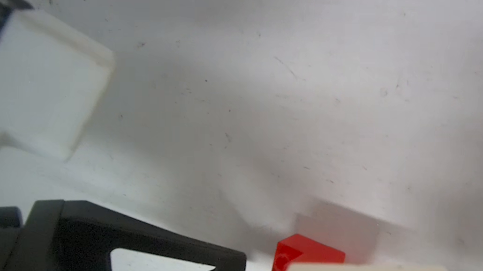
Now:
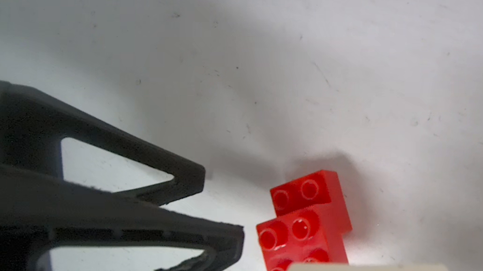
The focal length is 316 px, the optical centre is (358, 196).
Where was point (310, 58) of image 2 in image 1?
[272, 52]
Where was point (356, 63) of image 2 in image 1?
[317, 46]
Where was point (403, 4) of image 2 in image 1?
out of view
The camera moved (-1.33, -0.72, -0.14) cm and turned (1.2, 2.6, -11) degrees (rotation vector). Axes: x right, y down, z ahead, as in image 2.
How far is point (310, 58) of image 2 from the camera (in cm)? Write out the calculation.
Same point in image 1: (272, 52)
Lens distortion: small, but non-square pixels can throw off triangulation
Depth ≈ 16.8 cm
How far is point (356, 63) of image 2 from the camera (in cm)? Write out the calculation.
Same point in image 1: (317, 46)
Lens distortion: small, but non-square pixels can throw off triangulation
Depth ≈ 16.3 cm
